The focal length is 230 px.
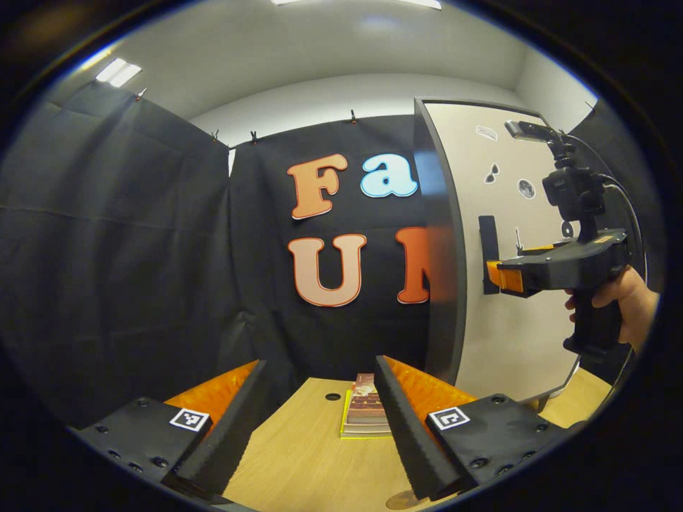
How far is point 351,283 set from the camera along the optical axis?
0.843 m

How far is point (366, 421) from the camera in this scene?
42.3 cm

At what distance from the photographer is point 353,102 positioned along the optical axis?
42.18 inches

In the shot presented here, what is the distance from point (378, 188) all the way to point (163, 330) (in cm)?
98.2

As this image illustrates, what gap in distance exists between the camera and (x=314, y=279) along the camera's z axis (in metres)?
0.874

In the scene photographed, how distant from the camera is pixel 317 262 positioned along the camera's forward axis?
880 millimetres

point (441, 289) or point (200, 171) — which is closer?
point (441, 289)

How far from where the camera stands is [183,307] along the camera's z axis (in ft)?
2.008

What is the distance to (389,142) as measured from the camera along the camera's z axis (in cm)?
91.4

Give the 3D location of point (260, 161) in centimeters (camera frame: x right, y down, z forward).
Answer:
(-39.4, -54.5, 99.8)

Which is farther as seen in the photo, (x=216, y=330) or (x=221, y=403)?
(x=216, y=330)

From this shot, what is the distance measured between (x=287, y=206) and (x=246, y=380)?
3.053 feet

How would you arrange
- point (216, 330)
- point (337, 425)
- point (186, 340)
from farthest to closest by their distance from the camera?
point (216, 330), point (186, 340), point (337, 425)

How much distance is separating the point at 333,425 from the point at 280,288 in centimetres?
64.4

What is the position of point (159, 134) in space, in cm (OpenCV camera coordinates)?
(-65.8, -52.2, 51.6)

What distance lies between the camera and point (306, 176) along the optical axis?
0.950 metres

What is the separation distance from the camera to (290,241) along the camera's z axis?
3.026 feet

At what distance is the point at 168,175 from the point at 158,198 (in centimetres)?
12.4

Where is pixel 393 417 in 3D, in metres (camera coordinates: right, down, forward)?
(0.028, 0.088, 0.081)

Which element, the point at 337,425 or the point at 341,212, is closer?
the point at 337,425

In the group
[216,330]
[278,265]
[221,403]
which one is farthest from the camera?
[278,265]

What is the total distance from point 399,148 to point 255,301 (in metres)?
0.997

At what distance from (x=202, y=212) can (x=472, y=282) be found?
3.002 ft
